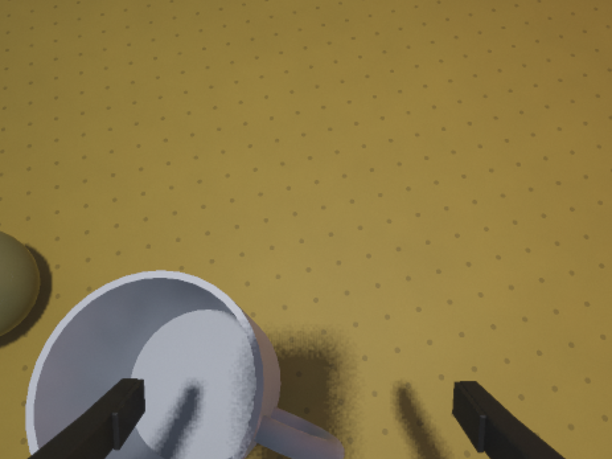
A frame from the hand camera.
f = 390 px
Question: For this image, determine the depth of the mug seen at (180, 384). A rough figure will do.
Answer: ~219 millimeters.

Question: Could you check which is nearer to the camera, the spot at pixel (44, 27) or the spot at pixel (513, 193)?
Answer: The spot at pixel (513, 193).

Question: Identify the one closer to the camera: the spot at pixel (348, 316) or the spot at pixel (124, 85).
Answer: The spot at pixel (348, 316).

